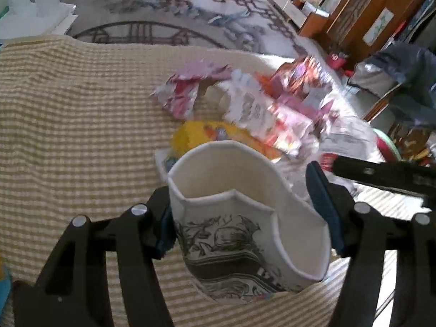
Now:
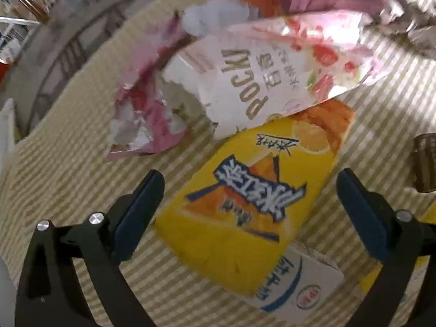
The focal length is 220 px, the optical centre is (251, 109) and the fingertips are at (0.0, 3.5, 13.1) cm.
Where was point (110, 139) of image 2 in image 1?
[152, 92]
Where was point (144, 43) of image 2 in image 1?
[199, 65]
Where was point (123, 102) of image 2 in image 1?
[172, 82]
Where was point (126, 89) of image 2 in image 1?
[179, 78]
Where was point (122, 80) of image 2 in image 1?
[180, 72]
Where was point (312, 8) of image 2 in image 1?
[287, 104]
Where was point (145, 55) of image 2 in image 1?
[198, 71]
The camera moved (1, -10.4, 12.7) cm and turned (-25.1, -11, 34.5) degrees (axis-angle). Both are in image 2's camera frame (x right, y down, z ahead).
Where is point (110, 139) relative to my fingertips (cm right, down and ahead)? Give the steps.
In image 1: (152, 92)
Lens distortion: significant, but it mostly cancels in the depth
Corrected for the turn = (152, 92) rotated by (25.1, 11, -34.5) degrees = (171, 47)
Parallax in y = 47 - 139 = -92 px
Pixels from centre = 47 - 109 = -62 px
Depth = (focal length * move down - pixels from centre * move ahead) / parallax = (220 * (-10.4) - (-62) * 12.7) / (-92) = (-2288 - (-787.4)) / (-92) = -1500.6 / (-92) = 16.3 cm
Right of the camera ~ -12.4 cm
Down from the camera ~ 2.6 cm
From the fingertips = (right, down, depth) - fingertips = (-12.4, 2.6, 16.3) - (0.0, 3.5, 13.1) = (-12.4, -0.9, 3.2) cm
Between the fingers? no
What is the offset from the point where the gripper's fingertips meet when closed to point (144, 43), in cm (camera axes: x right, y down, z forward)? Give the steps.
In image 1: (199, 65)
Lens distortion: too large to triangulate
Depth by eye ~ 18.0 cm
Right of the camera ~ -10.0 cm
Down from the camera ~ -6.2 cm
From the fingertips = (right, down, depth) - fingertips = (-10.0, -6.2, 18.0) - (0.0, 3.5, 13.1) = (-10.0, -9.7, 4.9) cm
Between the fingers? no
